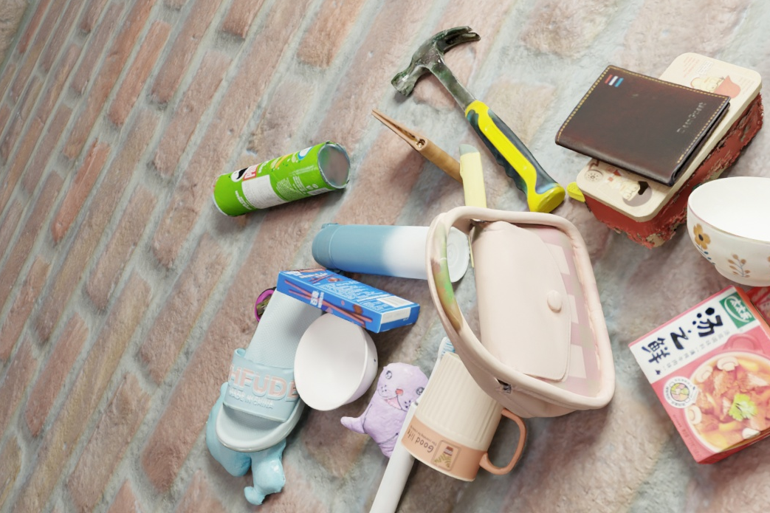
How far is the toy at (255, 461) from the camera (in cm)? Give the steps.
Opposite edges: (214, 404), (281, 489)
Actual size ≈ 14.7 cm
Size in pixels = sqrt((281 - 214)^2 + (489 - 404)^2) = 108 px
Focal length ≈ 680 px
Distance = focal length * actual size / size in pixels = 680 * 14.7 / 108 = 92.6 cm
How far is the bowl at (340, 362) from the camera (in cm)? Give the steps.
Opposite edges: (328, 313), (328, 410)
Actual size ≈ 11.9 cm
Size in pixels = 410 - 313 = 97 px
Distance = focal length * actual size / size in pixels = 680 * 11.9 / 97 = 83.4 cm
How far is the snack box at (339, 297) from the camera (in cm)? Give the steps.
Opposite edges: (278, 273), (411, 324)
Actual size ≈ 17.2 cm
Size in pixels = sqrt((411 - 278)^2 + (324 - 273)^2) = 142 px
Distance = focal length * actual size / size in pixels = 680 * 17.2 / 142 = 82.4 cm
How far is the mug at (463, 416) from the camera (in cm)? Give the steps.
Opposite edges: (419, 399), (522, 450)
Actual size ≈ 11.7 cm
Size in pixels = sqrt((522 - 419)^2 + (450 - 399)^2) = 115 px
Distance = focal length * actual size / size in pixels = 680 * 11.7 / 115 = 69.2 cm
